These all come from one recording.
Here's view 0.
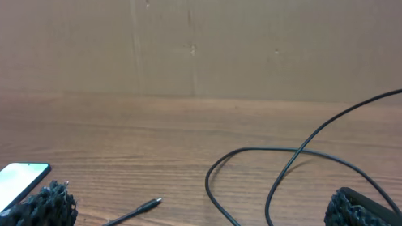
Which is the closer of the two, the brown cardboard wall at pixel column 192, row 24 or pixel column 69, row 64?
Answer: The brown cardboard wall at pixel column 192, row 24
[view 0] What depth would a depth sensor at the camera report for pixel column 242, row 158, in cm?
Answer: Approximately 42.4 centimeters
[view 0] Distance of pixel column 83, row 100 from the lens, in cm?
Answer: Approximately 68.8 centimeters
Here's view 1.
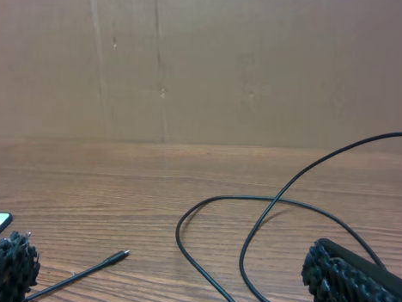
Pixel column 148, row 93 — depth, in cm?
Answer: Approximately 60.5 centimeters
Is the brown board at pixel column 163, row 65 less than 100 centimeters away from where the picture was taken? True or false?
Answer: True
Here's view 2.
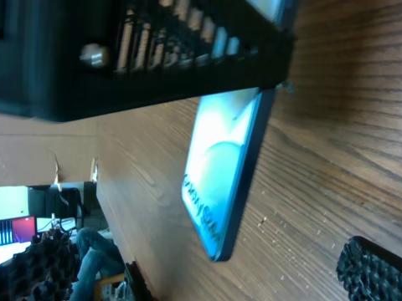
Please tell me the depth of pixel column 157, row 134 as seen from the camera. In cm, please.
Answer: Approximately 43.5 centimeters
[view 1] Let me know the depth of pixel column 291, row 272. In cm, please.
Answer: Approximately 31.9 centimeters
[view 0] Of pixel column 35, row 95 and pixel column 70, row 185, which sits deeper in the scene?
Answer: Pixel column 35, row 95
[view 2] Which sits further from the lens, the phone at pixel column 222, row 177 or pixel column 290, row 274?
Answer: Pixel column 290, row 274
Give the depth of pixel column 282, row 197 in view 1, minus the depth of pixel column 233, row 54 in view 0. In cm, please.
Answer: -13.5 centimeters
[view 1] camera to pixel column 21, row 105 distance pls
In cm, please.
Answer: Approximately 66.2 centimeters
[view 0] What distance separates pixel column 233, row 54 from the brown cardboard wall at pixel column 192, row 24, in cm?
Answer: Approximately 11.4 centimeters
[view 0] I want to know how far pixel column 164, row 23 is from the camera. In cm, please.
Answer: Approximately 59.0 centimeters
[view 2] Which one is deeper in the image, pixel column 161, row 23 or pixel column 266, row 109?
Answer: Pixel column 266, row 109
